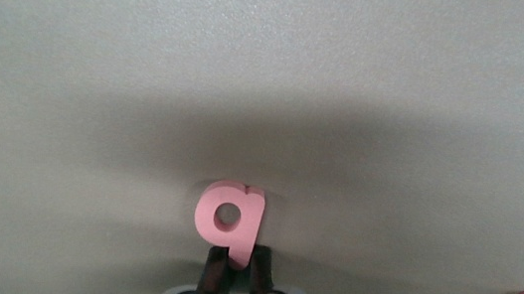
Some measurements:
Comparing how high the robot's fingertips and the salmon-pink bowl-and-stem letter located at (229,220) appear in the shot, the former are lower.
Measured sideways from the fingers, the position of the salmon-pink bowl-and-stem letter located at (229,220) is 0.3 centimeters left.
